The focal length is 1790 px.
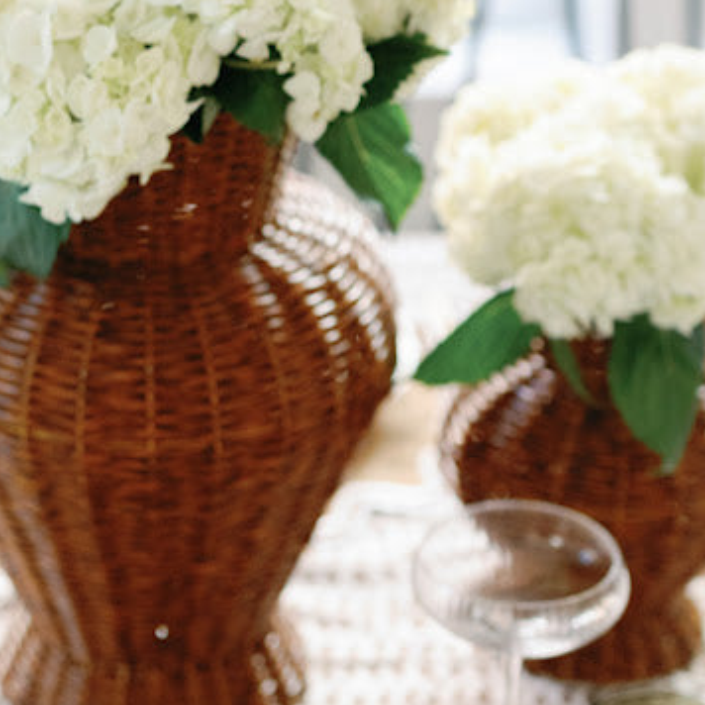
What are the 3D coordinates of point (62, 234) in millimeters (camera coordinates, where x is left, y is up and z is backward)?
(135, 55, -828)

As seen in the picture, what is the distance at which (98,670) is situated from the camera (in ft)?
3.26

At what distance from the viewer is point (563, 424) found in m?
0.99

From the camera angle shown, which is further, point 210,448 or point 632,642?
point 632,642

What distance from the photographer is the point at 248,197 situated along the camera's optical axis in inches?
35.3

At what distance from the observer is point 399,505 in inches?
46.5

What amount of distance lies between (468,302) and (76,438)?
0.28 meters

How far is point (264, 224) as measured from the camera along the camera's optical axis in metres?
0.94

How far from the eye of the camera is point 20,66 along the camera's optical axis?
29.9 inches

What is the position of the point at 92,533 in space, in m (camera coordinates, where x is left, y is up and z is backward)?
(0.13, -0.09, -0.91)

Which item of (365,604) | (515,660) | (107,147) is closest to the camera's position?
(107,147)

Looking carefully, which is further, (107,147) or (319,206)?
(319,206)

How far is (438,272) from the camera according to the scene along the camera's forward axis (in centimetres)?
144

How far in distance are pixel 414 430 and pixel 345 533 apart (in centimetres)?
12

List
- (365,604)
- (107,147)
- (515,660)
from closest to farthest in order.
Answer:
1. (107,147)
2. (515,660)
3. (365,604)

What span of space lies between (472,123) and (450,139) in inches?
0.8

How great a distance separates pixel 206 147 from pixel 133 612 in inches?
10.4

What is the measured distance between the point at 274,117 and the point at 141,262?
123 millimetres

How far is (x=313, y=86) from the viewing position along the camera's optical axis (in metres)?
0.80

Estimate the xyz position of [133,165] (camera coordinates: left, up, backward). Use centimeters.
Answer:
(10, 8, -77)

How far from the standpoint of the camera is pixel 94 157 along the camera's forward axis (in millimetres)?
763

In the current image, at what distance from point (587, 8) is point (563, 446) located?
158 centimetres
